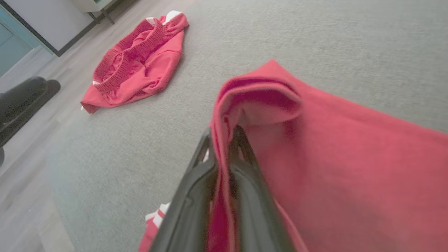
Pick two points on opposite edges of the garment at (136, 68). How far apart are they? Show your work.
Real size ~ 23.3 cm
Edges: (88, 111), (188, 24)
Apparent size = sqrt((188 - 88)**2 + (111 - 24)**2) = 133 px
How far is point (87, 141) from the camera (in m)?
0.344
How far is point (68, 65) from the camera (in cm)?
176.1
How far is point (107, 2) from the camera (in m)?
1.822
